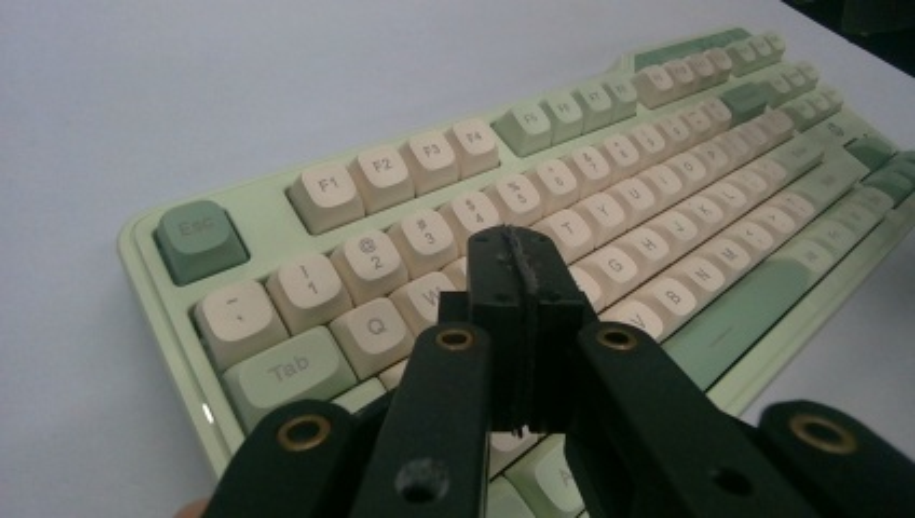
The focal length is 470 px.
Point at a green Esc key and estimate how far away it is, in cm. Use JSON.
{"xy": [201, 236], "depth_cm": 12.1}
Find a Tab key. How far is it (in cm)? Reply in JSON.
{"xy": [288, 367], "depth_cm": 11.1}
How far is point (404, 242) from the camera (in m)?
0.138
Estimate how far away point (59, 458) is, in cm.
11.9
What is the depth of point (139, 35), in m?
0.221
